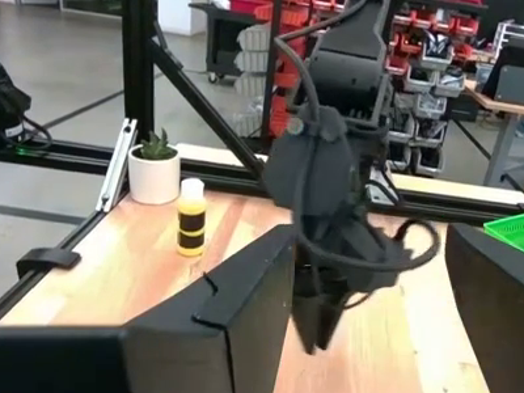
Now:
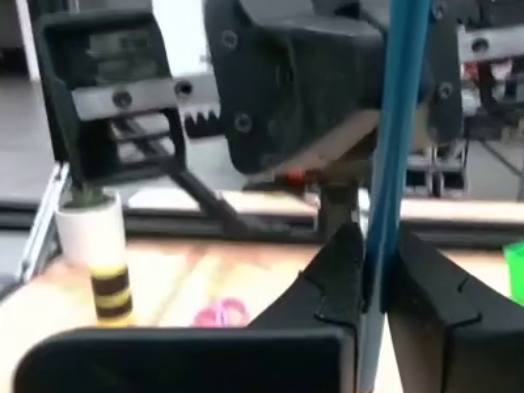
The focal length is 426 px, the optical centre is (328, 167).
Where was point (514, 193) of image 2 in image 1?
[482, 173]
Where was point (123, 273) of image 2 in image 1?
[203, 212]
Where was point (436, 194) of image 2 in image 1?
[413, 166]
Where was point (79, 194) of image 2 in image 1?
[149, 145]
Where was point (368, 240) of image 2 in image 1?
on the gripper
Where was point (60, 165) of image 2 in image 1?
[129, 120]
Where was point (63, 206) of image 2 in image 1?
[133, 153]
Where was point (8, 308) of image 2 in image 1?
[100, 232]
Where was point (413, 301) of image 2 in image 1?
on the gripper
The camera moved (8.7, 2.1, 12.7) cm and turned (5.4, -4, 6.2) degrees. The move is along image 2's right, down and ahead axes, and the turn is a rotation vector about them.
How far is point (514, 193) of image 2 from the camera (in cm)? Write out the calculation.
Same point in image 1: (482, 173)
Lens distortion: small
With the camera's turn undone = (482, 173) rotated by (-5.4, 4, -6.2) degrees = (519, 195)
Parallax in x = 519 − 514 = 5 px, too small to triangulate
Depth ≈ 295.3 cm
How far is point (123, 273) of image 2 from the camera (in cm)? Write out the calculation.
Same point in image 1: (203, 212)
Lens distortion: small
With the camera's turn undone = (203, 212) rotated by (-5.4, 4, -6.2) degrees = (241, 264)
Parallax in x = 241 − 123 = 118 px
Pixels from centre = 241 − 328 = -87 px
Depth = (focal length × move right − pixels from centre × move ahead) ÷ parallax = (426 × 8.7 − (-87) × 12.7) ÷ 118 = (3706.2 − (-1104.9)) ÷ 118 = 4811.1 ÷ 118 = 40.8 cm
